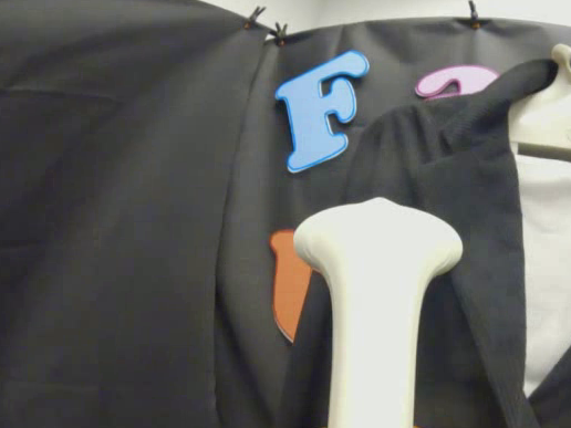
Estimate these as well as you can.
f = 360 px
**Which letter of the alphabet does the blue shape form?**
The blue shape forms the letter F.

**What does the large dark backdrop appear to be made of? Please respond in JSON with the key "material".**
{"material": "fabric"}

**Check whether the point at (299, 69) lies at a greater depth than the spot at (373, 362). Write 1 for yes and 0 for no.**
1

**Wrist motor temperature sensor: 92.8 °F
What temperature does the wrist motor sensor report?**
The wrist motor sensor reports a temperature of 92.8 °F.

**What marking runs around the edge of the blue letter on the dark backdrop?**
A darker blue outline

